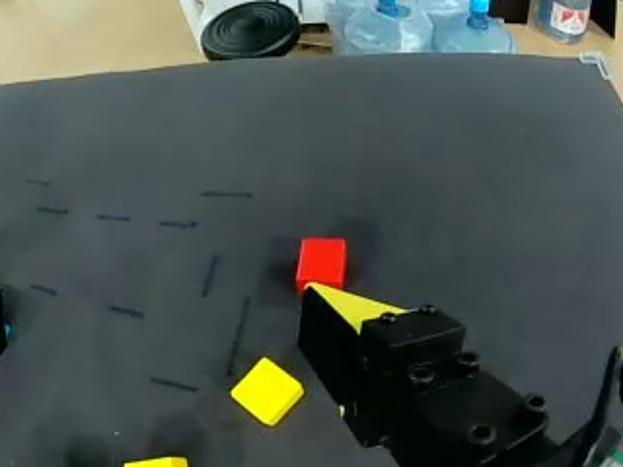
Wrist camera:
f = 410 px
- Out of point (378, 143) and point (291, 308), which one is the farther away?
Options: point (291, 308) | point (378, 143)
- point (378, 143)
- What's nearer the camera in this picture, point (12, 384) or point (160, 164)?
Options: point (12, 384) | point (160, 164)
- point (12, 384)
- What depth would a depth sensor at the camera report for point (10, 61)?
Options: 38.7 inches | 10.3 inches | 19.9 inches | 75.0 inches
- 75.0 inches
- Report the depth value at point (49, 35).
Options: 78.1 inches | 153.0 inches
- 78.1 inches
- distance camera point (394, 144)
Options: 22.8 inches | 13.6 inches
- 13.6 inches
